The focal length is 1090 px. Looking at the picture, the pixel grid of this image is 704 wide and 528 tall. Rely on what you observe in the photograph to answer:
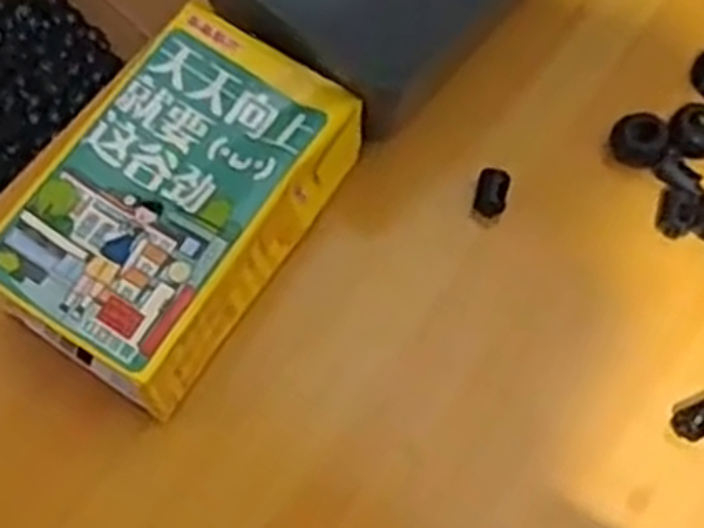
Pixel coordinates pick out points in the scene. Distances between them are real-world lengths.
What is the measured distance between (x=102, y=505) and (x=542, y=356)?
0.454 feet

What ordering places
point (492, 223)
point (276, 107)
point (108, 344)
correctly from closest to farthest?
point (108, 344)
point (276, 107)
point (492, 223)

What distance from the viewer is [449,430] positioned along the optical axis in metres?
0.33

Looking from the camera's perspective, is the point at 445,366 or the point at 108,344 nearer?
the point at 108,344

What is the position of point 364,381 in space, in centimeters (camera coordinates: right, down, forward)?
(0.4, 3.5, 33.3)

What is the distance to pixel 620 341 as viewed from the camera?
0.34 metres

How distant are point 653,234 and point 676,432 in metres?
0.06

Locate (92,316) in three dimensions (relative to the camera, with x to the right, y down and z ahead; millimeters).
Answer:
(-70, 14, 291)

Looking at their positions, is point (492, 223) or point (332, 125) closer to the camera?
point (332, 125)

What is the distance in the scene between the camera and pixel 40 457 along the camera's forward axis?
0.32 meters

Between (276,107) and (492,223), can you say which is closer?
(276,107)

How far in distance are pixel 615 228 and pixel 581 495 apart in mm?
85

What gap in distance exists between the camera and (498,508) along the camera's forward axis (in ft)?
1.06

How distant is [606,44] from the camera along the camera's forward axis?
37.8 centimetres

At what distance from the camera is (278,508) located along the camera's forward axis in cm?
31.8

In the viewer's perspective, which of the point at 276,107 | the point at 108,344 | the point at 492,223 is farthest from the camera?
the point at 492,223

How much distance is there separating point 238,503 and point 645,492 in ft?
0.38

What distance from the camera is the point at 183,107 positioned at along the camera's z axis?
31.9cm

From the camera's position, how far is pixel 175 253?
29.8 cm

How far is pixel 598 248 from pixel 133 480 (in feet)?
0.53

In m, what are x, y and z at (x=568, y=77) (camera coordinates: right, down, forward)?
(0.073, -0.063, 0.373)

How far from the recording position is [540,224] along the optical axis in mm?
353

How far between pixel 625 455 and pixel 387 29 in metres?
0.17
